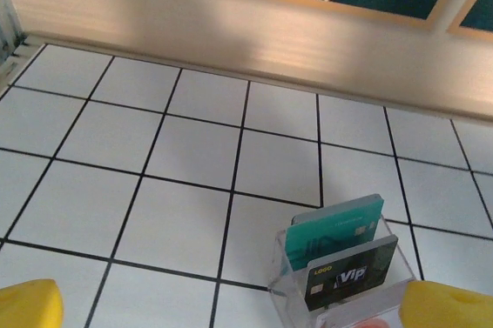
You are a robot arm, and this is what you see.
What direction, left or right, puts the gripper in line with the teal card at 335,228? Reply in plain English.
For the teal card at 335,228, it's right.
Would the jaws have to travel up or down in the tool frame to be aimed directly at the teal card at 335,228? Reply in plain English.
For pointing at the teal card at 335,228, the required vertical shift in the gripper's frame is down.
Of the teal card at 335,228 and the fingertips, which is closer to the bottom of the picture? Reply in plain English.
The fingertips are nearer the bottom of the picture than the teal card at 335,228.
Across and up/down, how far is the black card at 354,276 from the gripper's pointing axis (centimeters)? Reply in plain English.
Move the gripper 10.5 centimetres to the right and 13.1 centimetres down.
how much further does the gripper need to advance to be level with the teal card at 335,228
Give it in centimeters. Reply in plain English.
The teal card at 335,228: 16.5 centimetres.
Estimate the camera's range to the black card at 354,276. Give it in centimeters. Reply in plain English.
Close to 28.4 centimetres.
